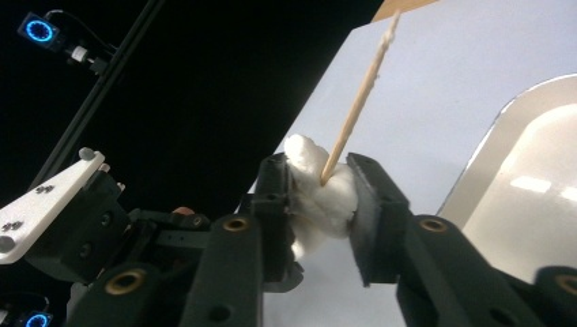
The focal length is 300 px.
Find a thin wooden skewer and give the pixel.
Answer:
[357, 102]

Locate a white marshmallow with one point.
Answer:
[320, 195]

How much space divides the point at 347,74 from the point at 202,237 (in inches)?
13.35

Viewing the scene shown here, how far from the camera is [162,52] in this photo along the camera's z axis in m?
0.97

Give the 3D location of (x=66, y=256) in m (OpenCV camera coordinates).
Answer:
(-0.102, 0.043, 0.135)

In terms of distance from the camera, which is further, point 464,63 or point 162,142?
point 162,142

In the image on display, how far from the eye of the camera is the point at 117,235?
6.52 inches

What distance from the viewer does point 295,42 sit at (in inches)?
43.69

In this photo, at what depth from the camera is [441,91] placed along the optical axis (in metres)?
0.26

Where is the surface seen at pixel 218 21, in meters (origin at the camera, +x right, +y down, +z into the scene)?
(-0.237, -0.484, 1.005)

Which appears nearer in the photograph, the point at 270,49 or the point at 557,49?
the point at 557,49

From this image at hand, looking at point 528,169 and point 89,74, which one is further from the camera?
point 89,74

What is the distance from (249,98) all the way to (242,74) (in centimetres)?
9.0

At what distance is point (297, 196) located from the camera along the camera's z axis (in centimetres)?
9.6

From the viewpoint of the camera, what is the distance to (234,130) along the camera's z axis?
3.612 feet

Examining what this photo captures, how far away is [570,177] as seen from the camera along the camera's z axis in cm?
15.5

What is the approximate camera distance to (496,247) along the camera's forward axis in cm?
16.6

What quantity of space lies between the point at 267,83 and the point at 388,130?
871 mm

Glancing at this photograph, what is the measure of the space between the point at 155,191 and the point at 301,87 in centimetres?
66.3
